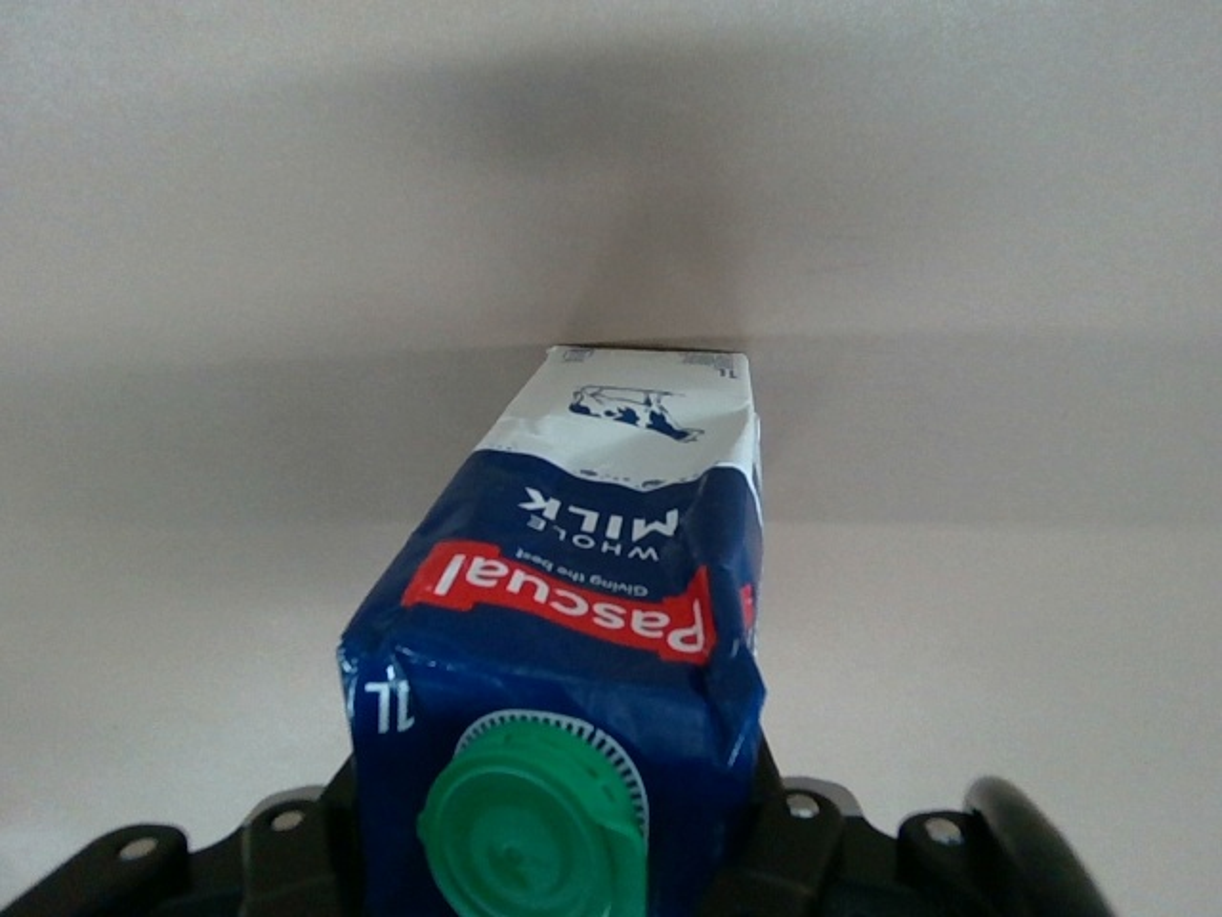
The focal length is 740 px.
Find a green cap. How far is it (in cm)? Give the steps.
Location: (527, 830)
Opposite edges: (421, 817), (638, 817)
Size in the image = 638 - 421 = 217 px
Actual size ≈ 3.3 cm
Distance = focal length * actual size / size in the image = 740 * 3.3 / 217 = 11.3 cm
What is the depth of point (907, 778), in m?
0.378
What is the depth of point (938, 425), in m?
0.274
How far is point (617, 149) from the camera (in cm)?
24.1
